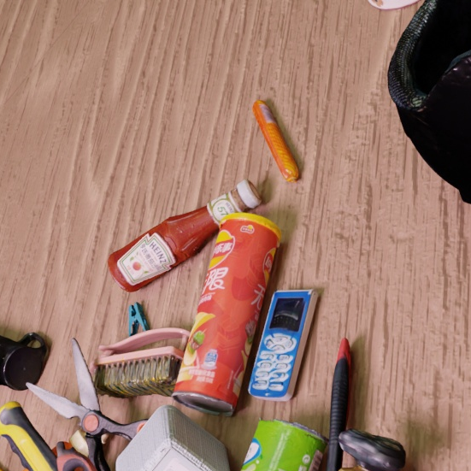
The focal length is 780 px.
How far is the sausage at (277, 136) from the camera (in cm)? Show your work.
Edges: (256, 100), (295, 181)
Physical size across the line of sight ≈ 11.1 cm
Size in the image = √((295 − 256)² + (181 − 100)²) = 90 px
Distance = focal length × physical size / size in the image = 780 × 11.1 / 90 = 96.2 cm
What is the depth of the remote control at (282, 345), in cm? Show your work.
Edges: (296, 290), (268, 400)
Physical size across the line of sight ≈ 11.9 cm
Size in the image = √((296 − 268)² + (400 − 290)²) = 114 px
Distance = focal length × physical size / size in the image = 780 × 11.9 / 114 = 81.4 cm
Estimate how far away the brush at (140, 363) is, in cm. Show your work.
Edges: (94, 363), (181, 363)
Physical size across the line of sight ≈ 10.0 cm
Size in the image = 181 − 94 = 87 px
Distance = focal length × physical size / size in the image = 780 × 10.0 / 87 = 89.7 cm
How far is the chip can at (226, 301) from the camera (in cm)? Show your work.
Edges: (257, 214), (201, 410)
Physical size across the line of sight ≈ 22.2 cm
Size in the image = √((257 − 201)² + (410 − 214)²) = 204 px
Distance = focal length × physical size / size in the image = 780 × 22.2 / 204 = 84.9 cm
